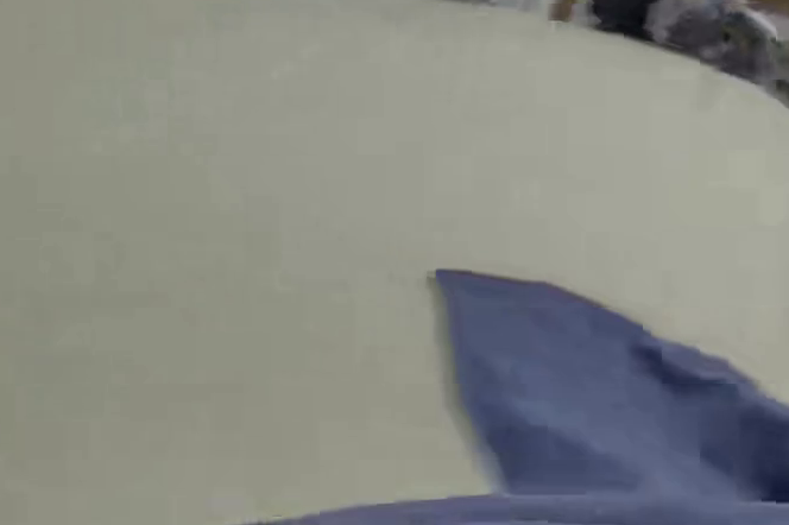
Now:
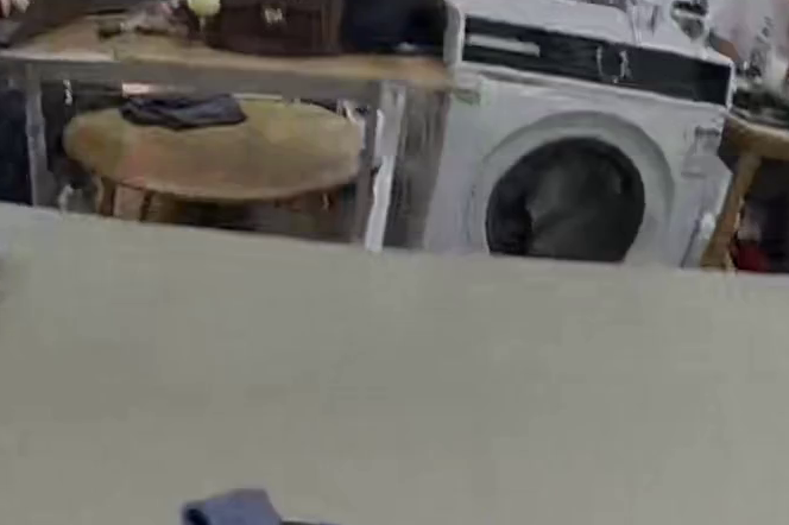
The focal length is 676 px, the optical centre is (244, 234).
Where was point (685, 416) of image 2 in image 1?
[487, 97]
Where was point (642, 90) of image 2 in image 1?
out of view
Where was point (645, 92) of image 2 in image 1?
out of view
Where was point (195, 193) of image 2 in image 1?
out of view
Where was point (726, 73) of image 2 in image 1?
out of view
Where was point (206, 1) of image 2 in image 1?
out of view
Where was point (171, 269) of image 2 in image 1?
out of view
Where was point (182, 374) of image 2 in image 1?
out of view
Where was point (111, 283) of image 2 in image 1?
out of view
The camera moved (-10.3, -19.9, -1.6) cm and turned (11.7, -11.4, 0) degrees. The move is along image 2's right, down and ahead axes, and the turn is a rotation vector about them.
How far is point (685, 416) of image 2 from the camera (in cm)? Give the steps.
Same point in image 1: (487, 97)
Lens distortion: too large to triangulate
Estimated depth ≈ 59.3 cm
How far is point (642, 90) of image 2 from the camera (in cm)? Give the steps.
Same point in image 1: out of view, so can't triangulate
Estimated depth ≈ 111.1 cm
